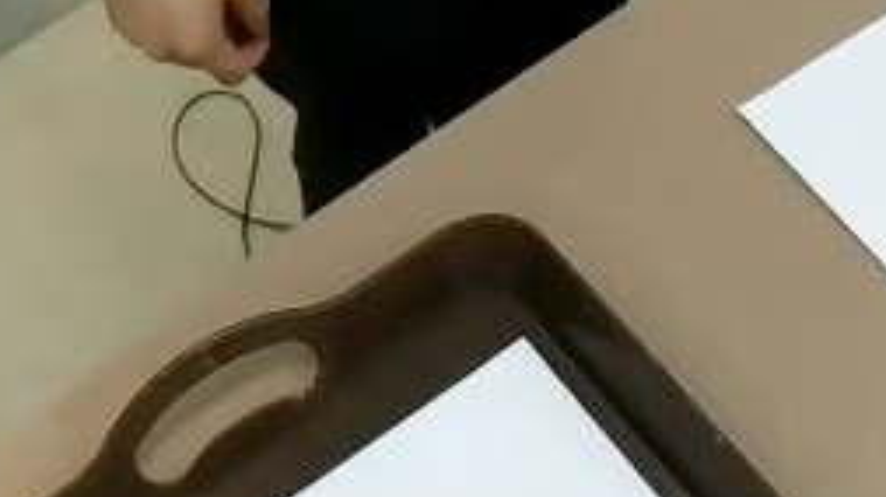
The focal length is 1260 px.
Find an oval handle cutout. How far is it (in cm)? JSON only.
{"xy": [271, 376], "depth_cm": 50.6}
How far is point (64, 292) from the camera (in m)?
1.546
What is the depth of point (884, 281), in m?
0.530
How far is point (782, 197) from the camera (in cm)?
55.0
